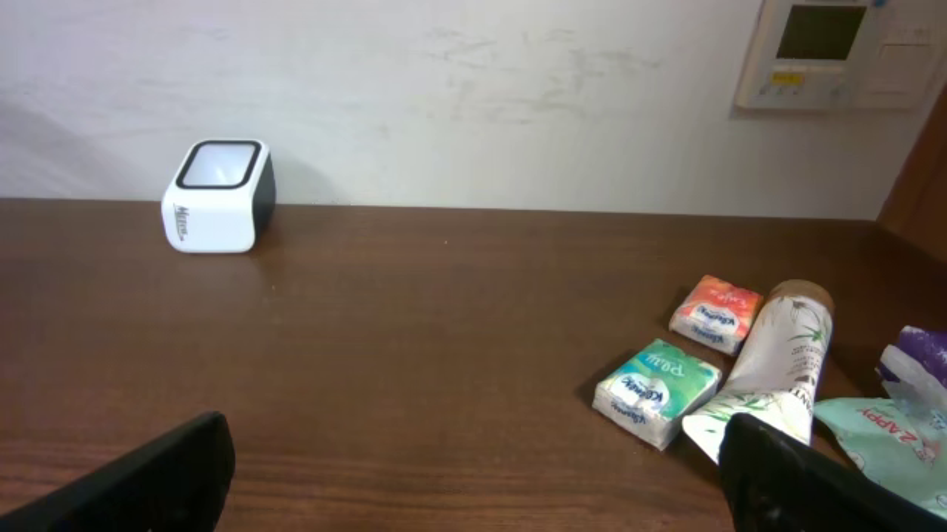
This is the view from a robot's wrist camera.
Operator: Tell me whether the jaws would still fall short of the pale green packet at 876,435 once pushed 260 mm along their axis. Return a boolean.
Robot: false
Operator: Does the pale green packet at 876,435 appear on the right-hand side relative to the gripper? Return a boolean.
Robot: true
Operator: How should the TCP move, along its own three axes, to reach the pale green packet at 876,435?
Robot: 241 mm right / 139 mm down / 145 mm forward
